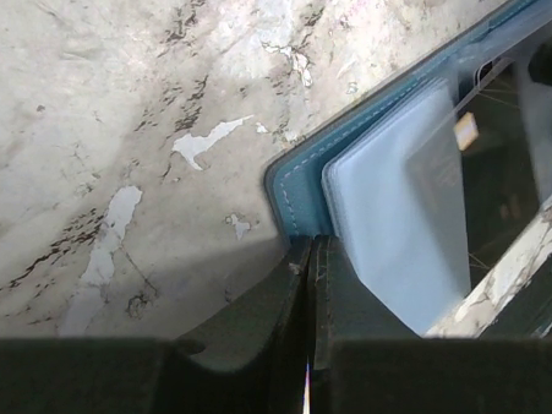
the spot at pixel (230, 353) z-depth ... 0.073m
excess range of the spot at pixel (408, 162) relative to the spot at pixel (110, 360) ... 0.123m
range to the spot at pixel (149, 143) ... 0.113m
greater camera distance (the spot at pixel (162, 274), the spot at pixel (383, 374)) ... the spot at pixel (162, 274)
